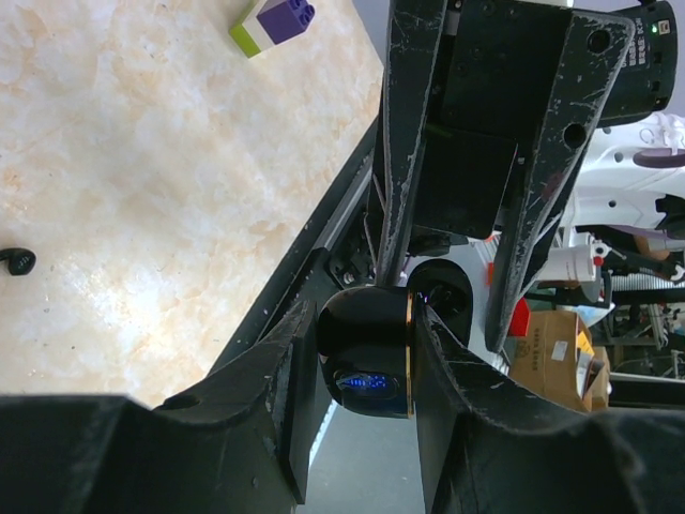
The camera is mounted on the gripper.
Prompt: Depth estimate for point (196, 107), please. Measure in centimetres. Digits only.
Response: 42.9

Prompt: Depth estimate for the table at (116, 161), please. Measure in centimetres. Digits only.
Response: 36.5

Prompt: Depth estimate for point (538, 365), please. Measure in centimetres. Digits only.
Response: 303.8

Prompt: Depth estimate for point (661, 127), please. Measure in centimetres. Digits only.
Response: 33.6

